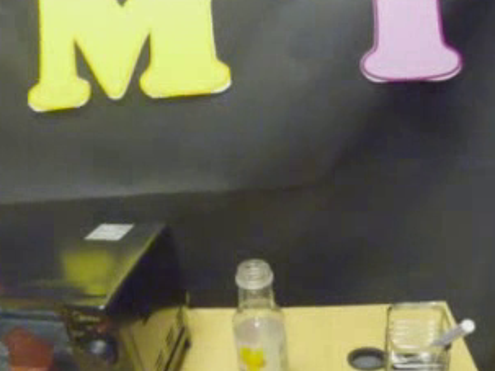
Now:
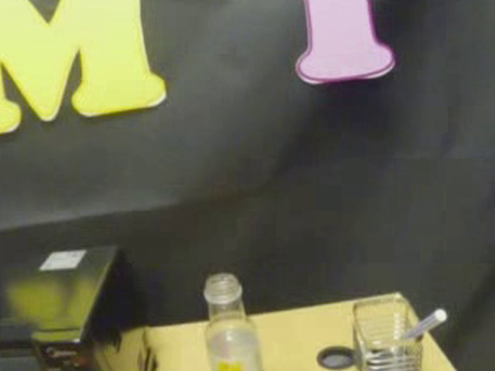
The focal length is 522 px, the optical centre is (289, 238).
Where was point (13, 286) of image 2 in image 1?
[67, 252]
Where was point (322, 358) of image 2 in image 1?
[353, 358]
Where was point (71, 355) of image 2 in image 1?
[94, 321]
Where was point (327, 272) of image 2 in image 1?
[376, 274]
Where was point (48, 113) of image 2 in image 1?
[116, 92]
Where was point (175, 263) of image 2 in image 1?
[223, 248]
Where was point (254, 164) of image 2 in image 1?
[314, 158]
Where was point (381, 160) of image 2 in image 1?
[443, 165]
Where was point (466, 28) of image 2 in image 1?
out of view
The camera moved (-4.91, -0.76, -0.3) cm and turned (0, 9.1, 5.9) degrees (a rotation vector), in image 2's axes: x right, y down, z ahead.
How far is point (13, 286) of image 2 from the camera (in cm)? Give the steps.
In image 1: (67, 252)
Lens distortion: too large to triangulate
Depth by eye ≈ 53.6 cm
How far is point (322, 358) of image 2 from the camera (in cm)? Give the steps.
In image 1: (353, 358)
Lens distortion: too large to triangulate
Depth by eye ≈ 67.1 cm
